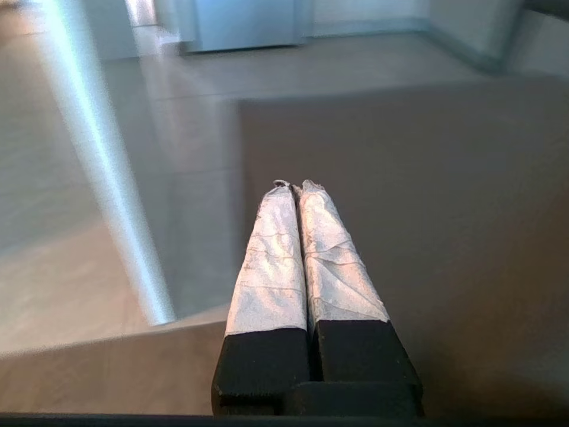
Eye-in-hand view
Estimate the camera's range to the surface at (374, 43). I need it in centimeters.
241.9 cm
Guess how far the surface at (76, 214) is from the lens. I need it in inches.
46.5 in
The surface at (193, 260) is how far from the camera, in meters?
1.055 m
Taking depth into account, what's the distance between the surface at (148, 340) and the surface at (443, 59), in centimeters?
215.7 cm
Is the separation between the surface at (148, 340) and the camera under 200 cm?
yes
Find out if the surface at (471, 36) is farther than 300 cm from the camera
no
